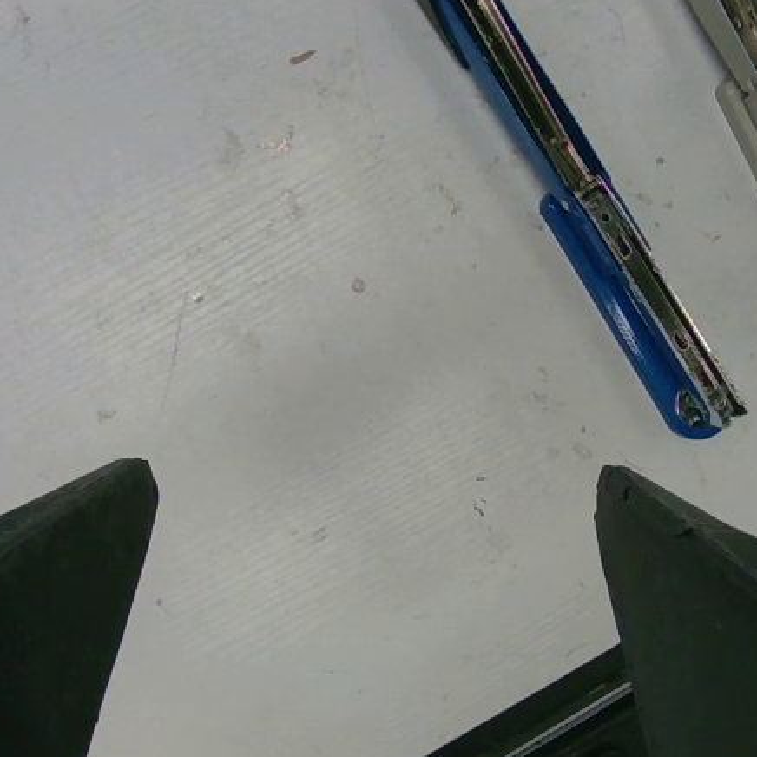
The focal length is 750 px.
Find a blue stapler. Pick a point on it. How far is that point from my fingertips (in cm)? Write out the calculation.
Where the fingertips would meet: pixel (372, 478), depth: about 14.9 cm
Blue stapler: pixel (584, 210), depth: about 35.4 cm
Forward = object depth - fingertip depth = 35.4 - 14.9 = 20.5 cm
Right of the fingertips: about 9.3 cm
Down from the fingertips: about -10.3 cm
Straight-line distance = sqrt(forward^2 + right^2 + down^2) = sqrt(20.5^2 + 9.3^2 + (-10.3)^2) = 24.8 cm
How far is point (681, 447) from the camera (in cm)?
40.4
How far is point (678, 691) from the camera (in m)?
0.11
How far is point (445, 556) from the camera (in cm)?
39.4
